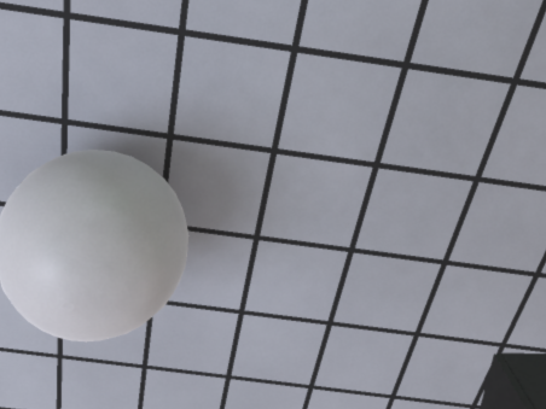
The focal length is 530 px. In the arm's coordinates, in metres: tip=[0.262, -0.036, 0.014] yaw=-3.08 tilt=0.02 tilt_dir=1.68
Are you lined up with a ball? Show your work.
Ball: at (91, 245)
Spot straight below the gripper: (234, 158)
Error right in the image ≈ -0.036 m
Error up in the image ≈ 0.000 m
Image right, in the arm's axes = (cos(yaw), sin(yaw)) = (cos(-3.08), sin(-3.08)) = (-0.998, -0.062)
Image up, in the arm's axes = (-sin(yaw), cos(yaw)) = (0.062, -0.998)
Move = error right × image right + error up × image up = -0.036 × (-0.998, -0.062) + 0.000 × (0.062, -0.998) = (0.036, 0.002) m
Target = tip + move = (0.262, -0.036) + (0.036, 0.002) = (0.298, -0.034) m
Length of the move = √(0.036² + 0.002²) = 0.036 m
Lined up (within 0.02 m)? 0.036 ≥ 0.02, so no
